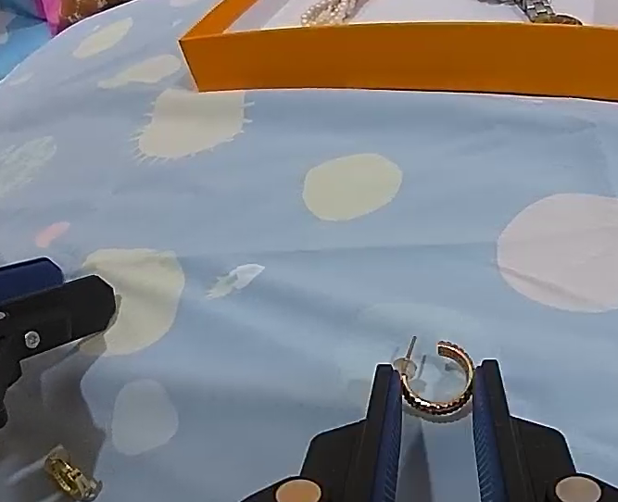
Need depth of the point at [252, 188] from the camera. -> 8.4 inches
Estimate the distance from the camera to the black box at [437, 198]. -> no black box visible
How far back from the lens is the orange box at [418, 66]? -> 8.5 inches
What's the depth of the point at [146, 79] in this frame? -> 12.4 inches
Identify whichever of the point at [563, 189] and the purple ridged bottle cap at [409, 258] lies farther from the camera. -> purple ridged bottle cap not visible
